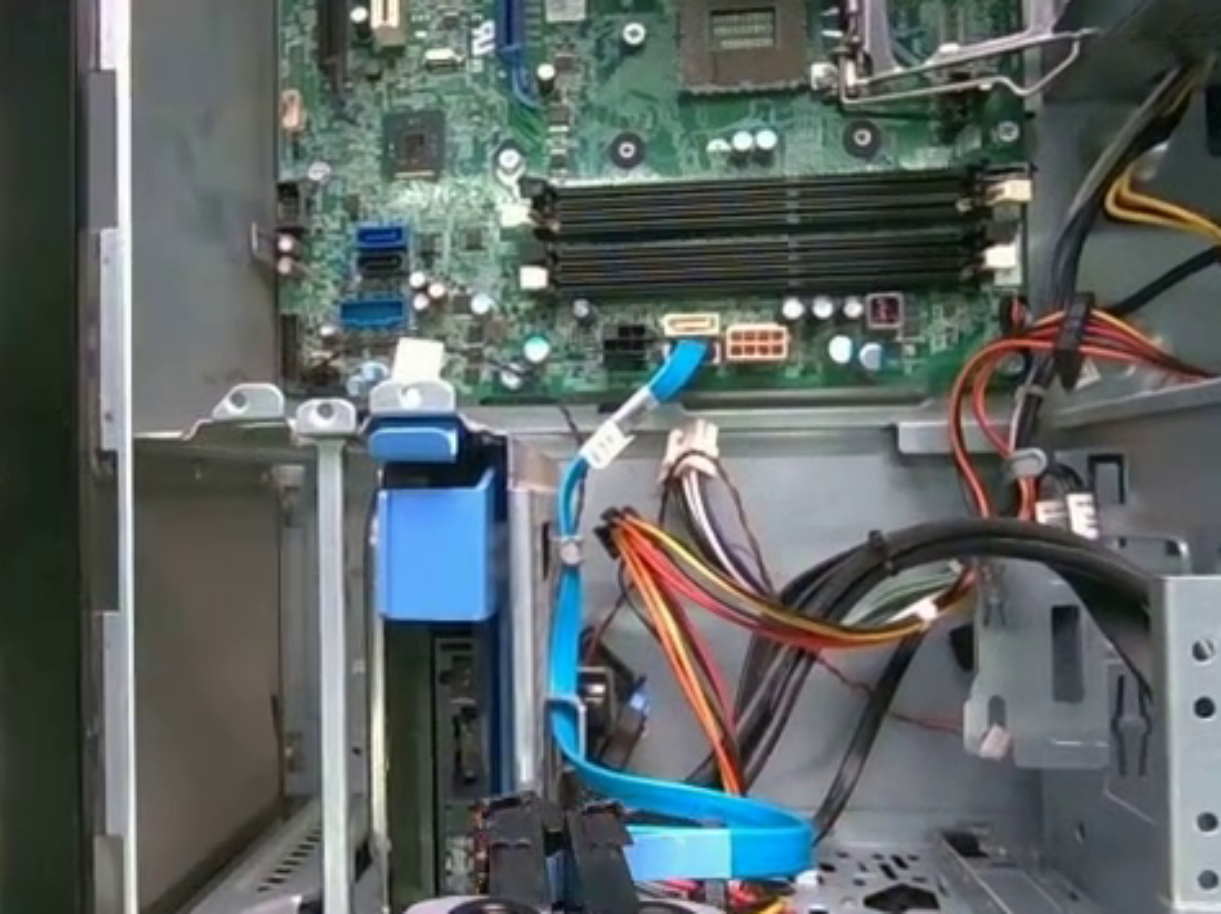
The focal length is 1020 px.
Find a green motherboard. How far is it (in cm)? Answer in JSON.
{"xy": [557, 178], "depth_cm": 33.9}
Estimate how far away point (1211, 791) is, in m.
0.176
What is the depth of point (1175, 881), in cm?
17.7
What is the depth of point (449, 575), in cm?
20.1
